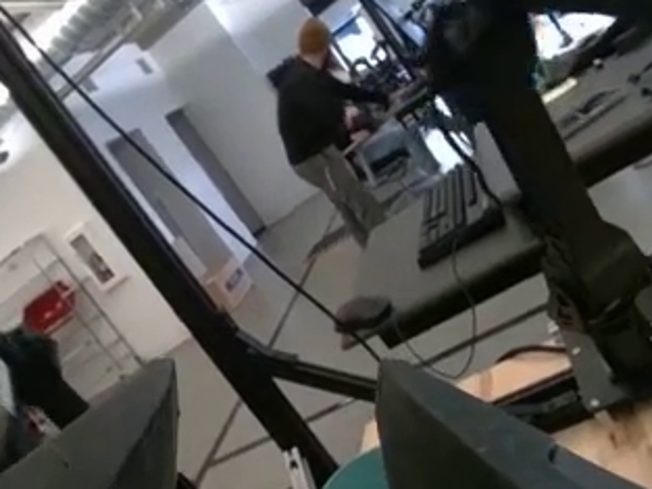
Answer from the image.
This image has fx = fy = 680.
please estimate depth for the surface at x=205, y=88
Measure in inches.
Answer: In this image, the depth of the surface at x=205, y=88 is roughly 216.8 inches.
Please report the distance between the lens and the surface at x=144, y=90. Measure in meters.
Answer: The camera sees the surface at x=144, y=90 at a depth of 5.400 meters.
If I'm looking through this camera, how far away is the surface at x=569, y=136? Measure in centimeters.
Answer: The surface at x=569, y=136 sits 109.8 centimeters from the camera.
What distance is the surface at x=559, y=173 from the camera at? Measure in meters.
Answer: The surface at x=559, y=173 appears at a camera distance of 0.632 meters.
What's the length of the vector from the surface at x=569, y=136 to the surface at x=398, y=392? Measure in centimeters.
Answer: The segment joining the surface at x=569, y=136 and the surface at x=398, y=392 has a length of 107.5 centimeters.
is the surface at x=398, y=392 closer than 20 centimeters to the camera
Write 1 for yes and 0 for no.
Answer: 1
